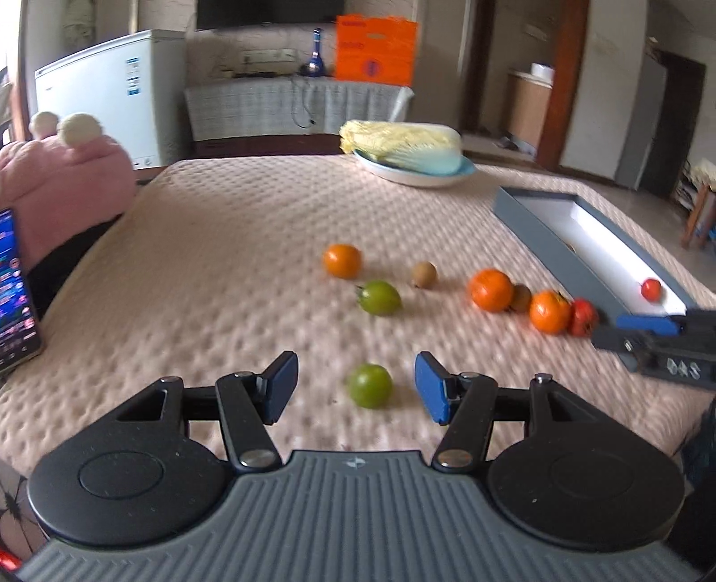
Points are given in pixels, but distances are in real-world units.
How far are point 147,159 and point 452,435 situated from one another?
1.872 meters

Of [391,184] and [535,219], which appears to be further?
[391,184]

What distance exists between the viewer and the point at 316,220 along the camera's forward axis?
1.261 feet

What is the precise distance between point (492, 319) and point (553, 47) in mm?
4124

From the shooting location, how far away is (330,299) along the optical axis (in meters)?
0.277

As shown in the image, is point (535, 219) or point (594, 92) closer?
point (535, 219)

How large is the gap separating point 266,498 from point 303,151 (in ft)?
6.130

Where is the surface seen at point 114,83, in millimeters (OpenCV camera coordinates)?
(-1200, -977, 1101)

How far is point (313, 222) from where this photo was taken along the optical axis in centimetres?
37.8

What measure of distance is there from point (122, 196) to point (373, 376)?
0.366 m

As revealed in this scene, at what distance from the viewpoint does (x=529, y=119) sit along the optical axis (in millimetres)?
2688

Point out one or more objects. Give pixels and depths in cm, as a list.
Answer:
- small green fruit (371, 386): 19.1 cm

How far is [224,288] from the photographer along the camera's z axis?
276 millimetres

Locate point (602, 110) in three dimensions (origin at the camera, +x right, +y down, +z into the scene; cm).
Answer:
(212.9, -147.5, 201.6)

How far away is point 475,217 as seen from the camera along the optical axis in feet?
1.397

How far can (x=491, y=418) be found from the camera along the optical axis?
0.246ft

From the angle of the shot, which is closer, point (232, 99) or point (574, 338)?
point (574, 338)

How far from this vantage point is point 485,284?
0.880ft
